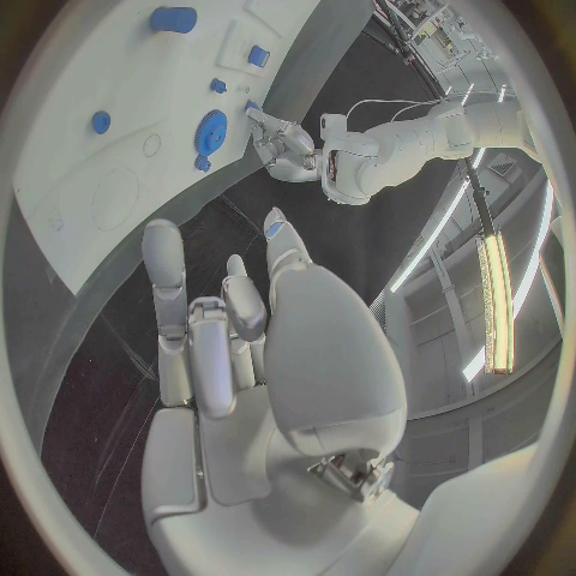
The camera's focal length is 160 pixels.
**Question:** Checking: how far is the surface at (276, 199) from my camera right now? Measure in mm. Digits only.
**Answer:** 935

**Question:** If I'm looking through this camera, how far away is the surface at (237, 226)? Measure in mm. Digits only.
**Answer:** 847

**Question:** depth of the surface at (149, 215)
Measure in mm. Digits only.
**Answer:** 175

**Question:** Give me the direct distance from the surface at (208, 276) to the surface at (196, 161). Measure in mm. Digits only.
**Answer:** 581

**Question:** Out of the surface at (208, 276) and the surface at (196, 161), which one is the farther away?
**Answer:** surface at (208, 276)

